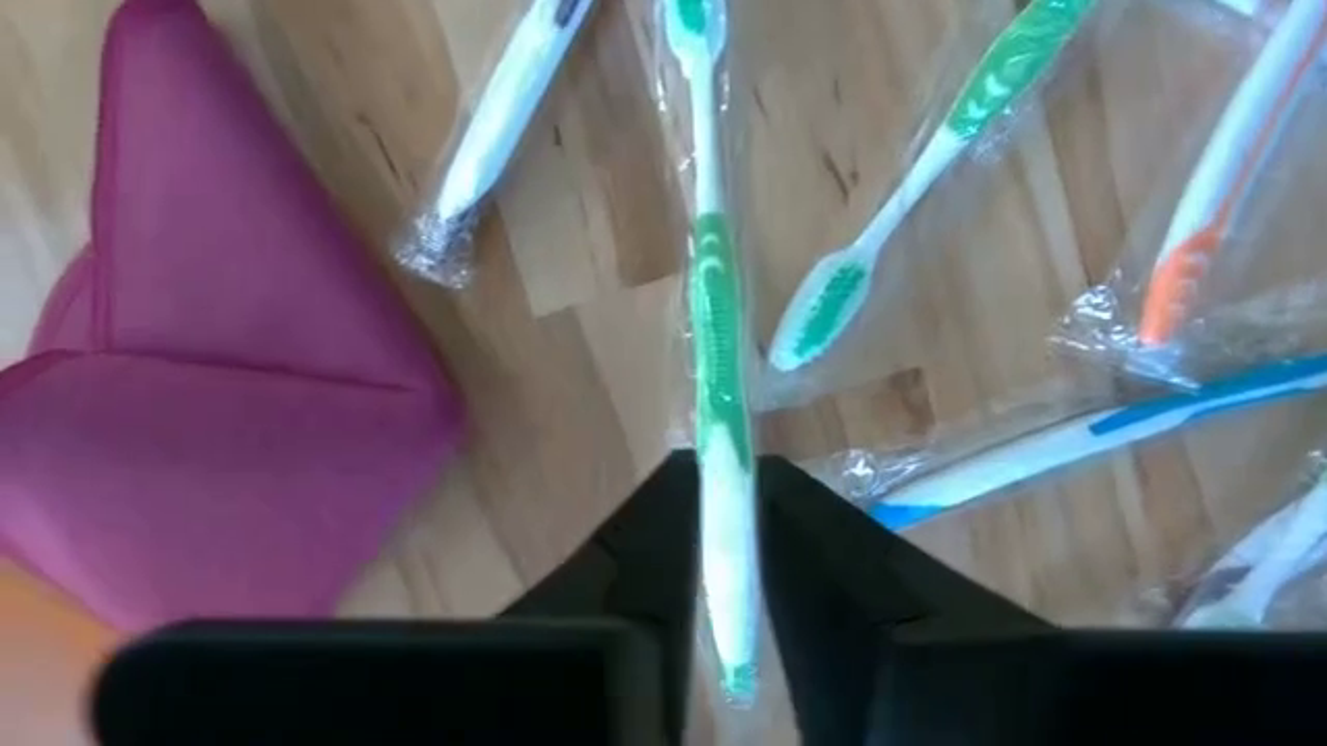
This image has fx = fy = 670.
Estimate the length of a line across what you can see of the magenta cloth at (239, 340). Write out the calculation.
Real size: about 10.6 cm
Edges: (56, 283), (460, 409)
Apparent size = sqrt((460 - 56)^2 + (409 - 283)^2) = 423 px
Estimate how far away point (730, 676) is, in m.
0.169
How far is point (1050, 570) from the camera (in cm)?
16.6
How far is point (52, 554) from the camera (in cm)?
14.5
